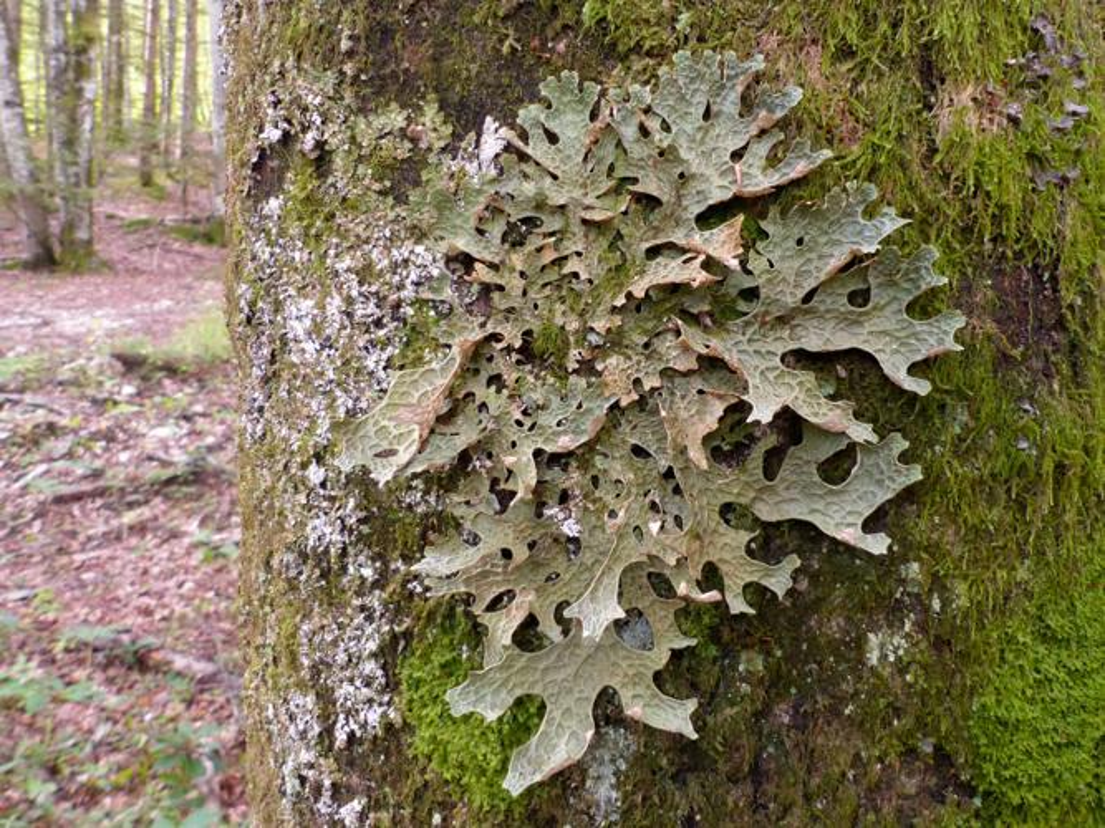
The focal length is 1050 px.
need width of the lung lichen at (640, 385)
176mm
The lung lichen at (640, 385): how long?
260mm
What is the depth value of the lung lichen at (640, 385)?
360mm
